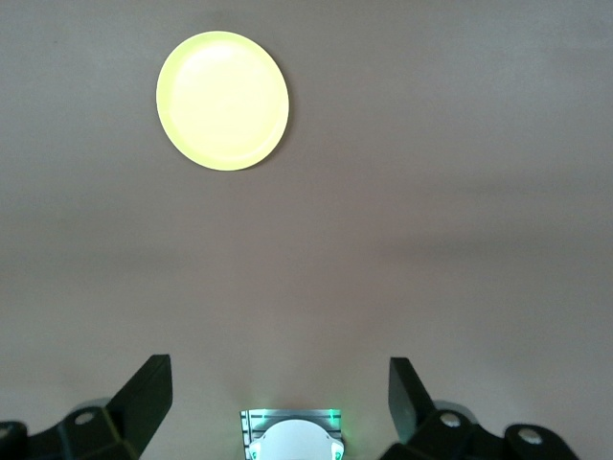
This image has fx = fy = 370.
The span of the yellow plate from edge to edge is 19 cm.
